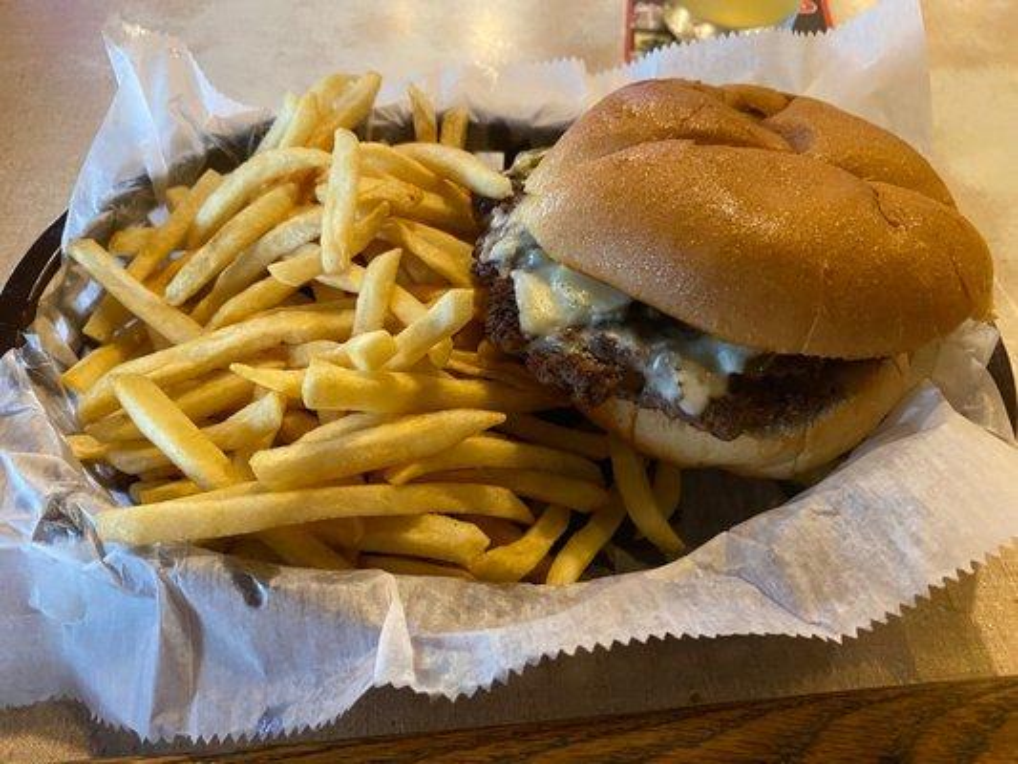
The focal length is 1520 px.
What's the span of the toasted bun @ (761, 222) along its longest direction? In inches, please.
4.4 inches
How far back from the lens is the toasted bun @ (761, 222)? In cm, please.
35.8 centimeters
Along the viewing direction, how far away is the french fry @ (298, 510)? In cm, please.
34.8 centimeters
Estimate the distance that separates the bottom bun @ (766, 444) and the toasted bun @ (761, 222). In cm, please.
5.6 centimeters
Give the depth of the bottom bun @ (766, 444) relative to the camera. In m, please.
0.375 meters
